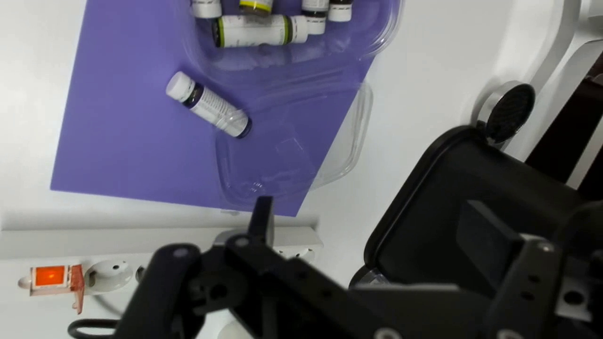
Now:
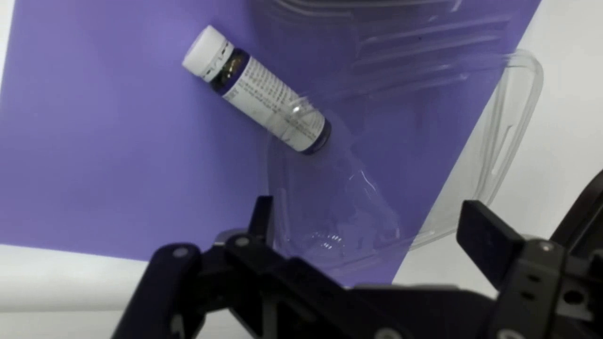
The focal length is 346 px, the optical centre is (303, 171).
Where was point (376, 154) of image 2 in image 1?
[283, 135]
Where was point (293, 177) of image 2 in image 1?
[231, 150]
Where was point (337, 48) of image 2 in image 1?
[255, 76]
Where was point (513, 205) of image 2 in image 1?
[376, 162]
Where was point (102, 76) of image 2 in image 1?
[121, 99]
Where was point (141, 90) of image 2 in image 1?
[142, 106]
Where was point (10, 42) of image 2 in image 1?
[72, 85]
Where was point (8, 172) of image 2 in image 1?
[69, 153]
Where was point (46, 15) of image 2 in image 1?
[91, 71]
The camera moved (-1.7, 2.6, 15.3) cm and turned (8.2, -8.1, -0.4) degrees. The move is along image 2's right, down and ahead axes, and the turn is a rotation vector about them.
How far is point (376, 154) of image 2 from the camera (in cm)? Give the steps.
Match in image 1: (283, 135)
Lens distortion: small
Corrected for the turn = (283, 135) rotated by (-8.2, 8.1, 0.4) degrees = (332, 185)
Shift in x = 332 - 376 = -44 px
Pixels from centre = 332 - 303 = 29 px
Depth = (focal length * move right - pixels from centre * move ahead) / shift = (346 * (-1.7) - 29 * 15.3) / (-44) = (-588.2 - 443.7) / (-44) = -1031.9 / (-44) = 23.5 cm
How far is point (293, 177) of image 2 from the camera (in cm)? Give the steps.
Match in image 1: (231, 150)
Lens distortion: small
Corrected for the turn = (231, 150) rotated by (-8.2, 8.1, 0.4) degrees = (281, 199)
Shift in y = 199 - 177 = 22 px
Pixels from centre = 199 - 171 = 28 px
Depth = (focal length * move down - pixels from centre * move ahead) / shift = (346 * 2.6 - 28 * 15.3) / 22 = (899.6 - 428.4) / 22 = 471.2 / 22 = 21.4 cm
